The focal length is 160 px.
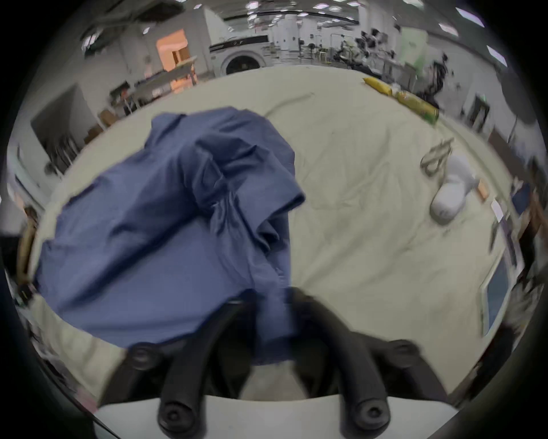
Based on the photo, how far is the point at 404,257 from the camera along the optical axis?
0.11 meters

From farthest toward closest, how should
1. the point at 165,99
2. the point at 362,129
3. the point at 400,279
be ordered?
the point at 165,99 → the point at 362,129 → the point at 400,279

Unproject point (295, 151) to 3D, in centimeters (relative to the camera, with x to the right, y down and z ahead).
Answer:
(2.6, -8.2, 18.3)

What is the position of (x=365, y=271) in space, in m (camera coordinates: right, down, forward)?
(0.071, 0.040, 0.111)

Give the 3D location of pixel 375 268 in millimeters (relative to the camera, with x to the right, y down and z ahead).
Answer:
(81, 39, 111)

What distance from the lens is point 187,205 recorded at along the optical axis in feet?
0.65

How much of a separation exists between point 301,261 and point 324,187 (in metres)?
0.08

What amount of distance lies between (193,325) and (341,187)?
22.6 cm

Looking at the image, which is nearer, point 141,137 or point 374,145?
point 374,145

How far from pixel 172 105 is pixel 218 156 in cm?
45.2

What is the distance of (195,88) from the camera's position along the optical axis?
491 mm

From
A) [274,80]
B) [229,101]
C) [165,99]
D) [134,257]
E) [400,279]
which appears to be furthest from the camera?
[165,99]

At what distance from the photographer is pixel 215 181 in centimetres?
18.7

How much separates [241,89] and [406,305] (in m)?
0.53

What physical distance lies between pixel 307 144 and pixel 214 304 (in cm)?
22.1

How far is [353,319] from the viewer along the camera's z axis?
9.8 cm

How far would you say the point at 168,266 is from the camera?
0.569 ft

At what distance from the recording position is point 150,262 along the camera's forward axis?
6.94 inches

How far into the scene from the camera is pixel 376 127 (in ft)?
0.70

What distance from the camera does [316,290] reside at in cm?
11.2

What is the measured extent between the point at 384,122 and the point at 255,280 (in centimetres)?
34.2

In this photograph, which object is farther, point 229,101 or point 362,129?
point 229,101
